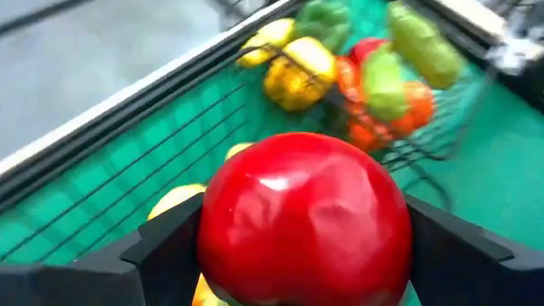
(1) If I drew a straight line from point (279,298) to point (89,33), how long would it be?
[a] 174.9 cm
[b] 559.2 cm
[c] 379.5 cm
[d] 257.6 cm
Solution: a
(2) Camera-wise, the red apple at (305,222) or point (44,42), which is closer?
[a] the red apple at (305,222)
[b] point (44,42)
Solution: a
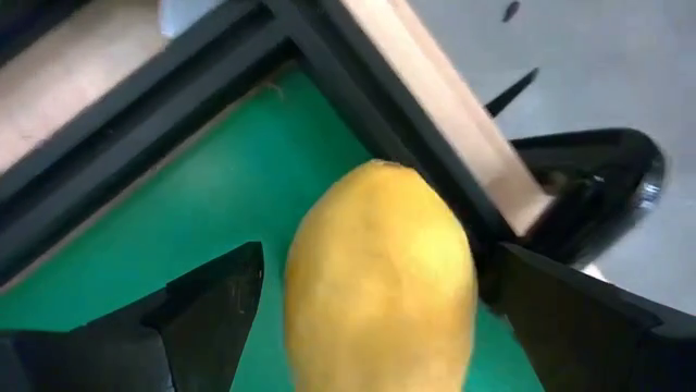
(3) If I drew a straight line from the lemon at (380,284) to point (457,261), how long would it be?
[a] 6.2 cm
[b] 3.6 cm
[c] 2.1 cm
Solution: c
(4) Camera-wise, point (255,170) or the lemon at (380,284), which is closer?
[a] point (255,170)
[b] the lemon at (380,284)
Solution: b
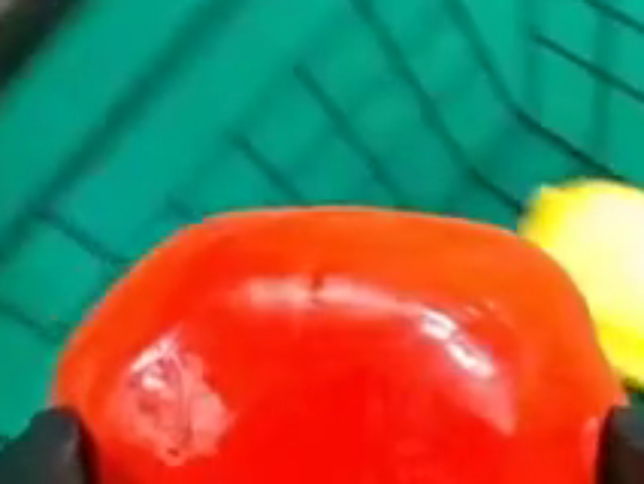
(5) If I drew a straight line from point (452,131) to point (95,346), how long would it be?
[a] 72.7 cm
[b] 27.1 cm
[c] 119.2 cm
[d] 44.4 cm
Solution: b
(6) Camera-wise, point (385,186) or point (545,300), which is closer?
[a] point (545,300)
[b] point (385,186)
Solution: a
